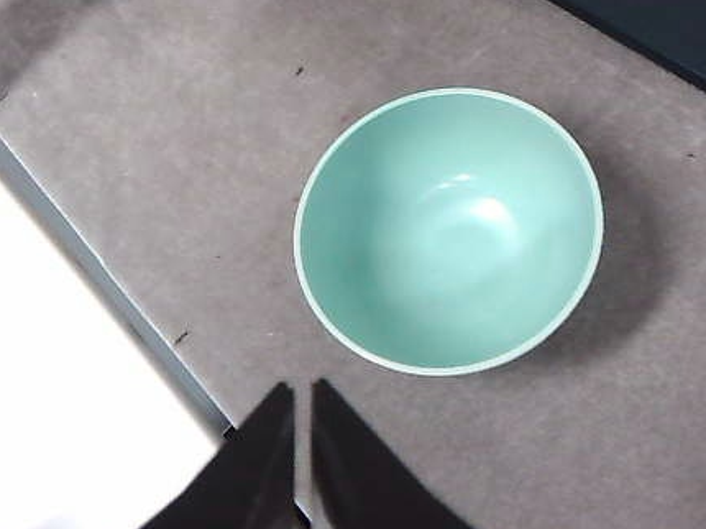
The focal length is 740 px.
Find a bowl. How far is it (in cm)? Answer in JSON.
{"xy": [447, 230], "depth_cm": 34.3}
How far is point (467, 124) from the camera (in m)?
0.326
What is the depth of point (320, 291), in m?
0.318
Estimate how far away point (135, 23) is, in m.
0.464
